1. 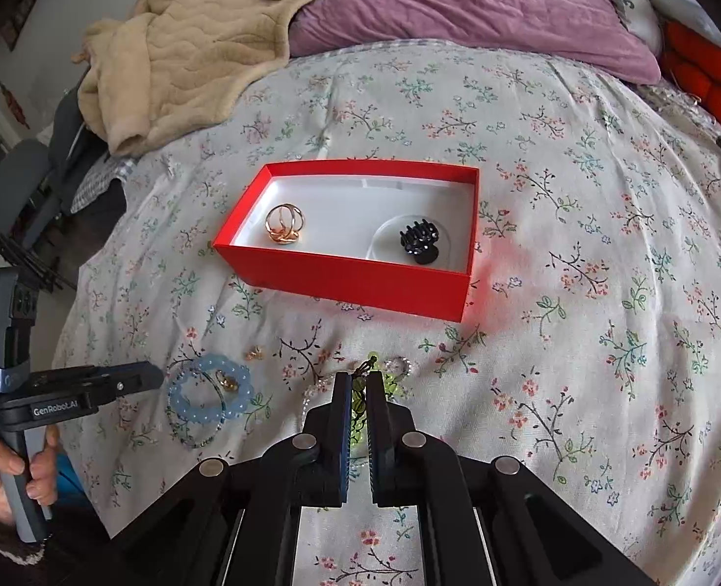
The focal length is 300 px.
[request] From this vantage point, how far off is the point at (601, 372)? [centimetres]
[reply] Approx. 14.4 cm
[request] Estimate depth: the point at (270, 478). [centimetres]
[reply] Approx. 6.1 cm
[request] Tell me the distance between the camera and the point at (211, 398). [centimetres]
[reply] Approx. 20.2 cm
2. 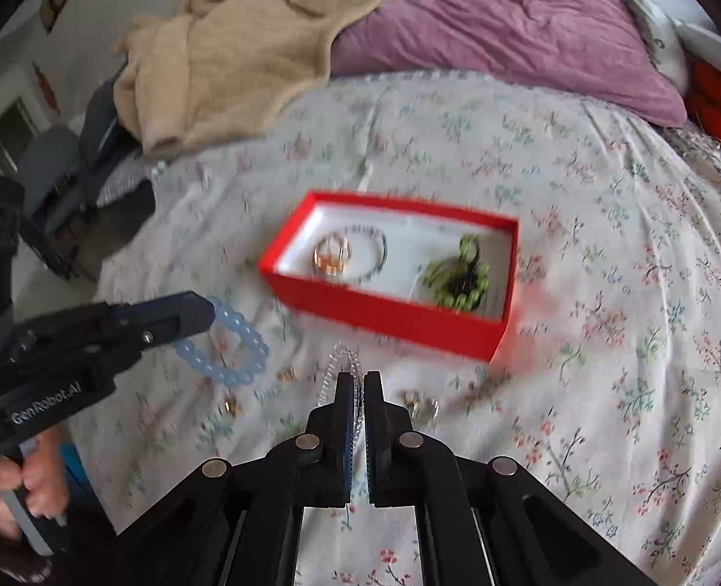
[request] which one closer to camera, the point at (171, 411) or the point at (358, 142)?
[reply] The point at (171, 411)
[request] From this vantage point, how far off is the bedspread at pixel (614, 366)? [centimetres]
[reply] Approx. 16.0 cm
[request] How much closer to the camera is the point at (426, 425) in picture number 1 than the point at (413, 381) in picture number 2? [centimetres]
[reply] 3.6 cm
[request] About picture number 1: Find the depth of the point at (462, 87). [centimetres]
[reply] Approx. 29.4 cm
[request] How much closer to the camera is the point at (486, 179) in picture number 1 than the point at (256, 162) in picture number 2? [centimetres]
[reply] 19.4 cm
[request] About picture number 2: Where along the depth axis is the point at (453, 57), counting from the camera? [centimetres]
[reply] Approx. 43.4 cm
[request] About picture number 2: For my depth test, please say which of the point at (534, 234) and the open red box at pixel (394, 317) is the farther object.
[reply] The point at (534, 234)
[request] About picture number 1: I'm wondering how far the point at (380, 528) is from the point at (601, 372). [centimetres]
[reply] Approx. 16.9 cm
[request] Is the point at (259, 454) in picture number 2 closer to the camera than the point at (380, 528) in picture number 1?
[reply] No
